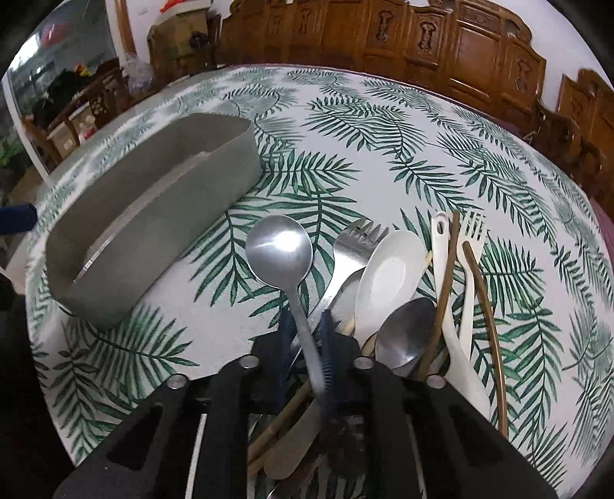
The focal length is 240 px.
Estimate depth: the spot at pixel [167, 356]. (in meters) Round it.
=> Close to 0.12 m.
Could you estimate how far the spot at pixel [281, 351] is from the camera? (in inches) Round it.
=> Estimated at 3 in.
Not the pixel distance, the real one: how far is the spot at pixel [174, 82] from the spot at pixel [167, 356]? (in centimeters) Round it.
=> Roughly 179 cm in a straight line.
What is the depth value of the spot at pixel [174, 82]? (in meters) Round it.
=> 1.09 m from the camera.
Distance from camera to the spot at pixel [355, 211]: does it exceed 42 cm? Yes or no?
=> No.
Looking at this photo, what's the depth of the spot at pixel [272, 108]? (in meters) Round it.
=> It's about 0.32 m away.
